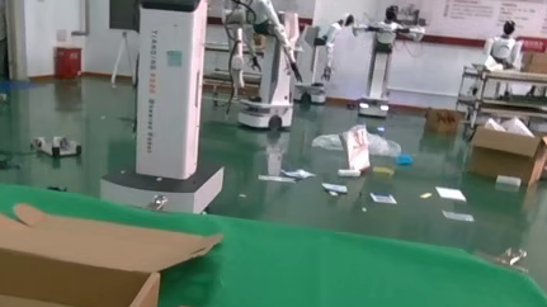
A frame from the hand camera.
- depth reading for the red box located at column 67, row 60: 702.6 cm
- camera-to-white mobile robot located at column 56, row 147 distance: 397.8 cm
